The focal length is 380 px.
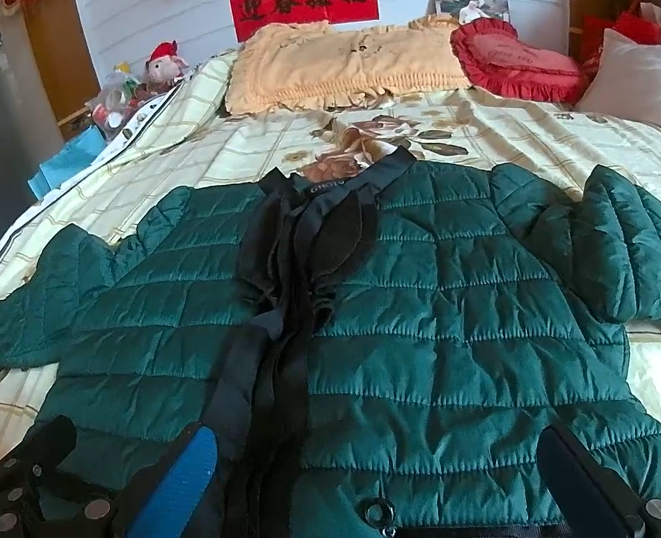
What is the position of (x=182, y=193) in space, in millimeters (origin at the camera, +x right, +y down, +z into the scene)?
(-177, -94, 428)

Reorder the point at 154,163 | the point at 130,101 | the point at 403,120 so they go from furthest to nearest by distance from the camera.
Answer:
the point at 130,101 → the point at 154,163 → the point at 403,120

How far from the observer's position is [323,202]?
0.360 meters

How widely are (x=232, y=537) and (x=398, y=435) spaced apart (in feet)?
0.318

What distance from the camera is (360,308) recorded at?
0.253m

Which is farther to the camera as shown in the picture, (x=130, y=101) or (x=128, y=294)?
(x=130, y=101)

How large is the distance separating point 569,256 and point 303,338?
0.194 m

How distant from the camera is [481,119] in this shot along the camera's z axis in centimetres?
54.3

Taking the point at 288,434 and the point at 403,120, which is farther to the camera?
the point at 403,120

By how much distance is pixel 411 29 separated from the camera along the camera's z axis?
100.4cm

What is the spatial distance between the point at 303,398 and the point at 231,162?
46.8cm

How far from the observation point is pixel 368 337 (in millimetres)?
232

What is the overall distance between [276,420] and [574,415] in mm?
159

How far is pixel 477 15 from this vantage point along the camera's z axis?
0.975 metres

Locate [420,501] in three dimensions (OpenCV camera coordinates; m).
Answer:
(0.037, 0.099, 0.137)

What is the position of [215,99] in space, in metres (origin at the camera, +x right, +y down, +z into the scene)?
(-0.340, -0.497, 1.004)

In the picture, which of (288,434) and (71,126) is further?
(71,126)

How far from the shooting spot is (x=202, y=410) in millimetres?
204

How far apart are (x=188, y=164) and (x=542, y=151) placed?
0.578m

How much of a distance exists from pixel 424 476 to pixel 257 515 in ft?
0.268

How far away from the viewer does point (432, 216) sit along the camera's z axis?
1.064 ft

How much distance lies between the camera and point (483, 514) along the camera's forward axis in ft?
0.409

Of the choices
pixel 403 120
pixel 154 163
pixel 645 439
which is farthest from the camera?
pixel 154 163
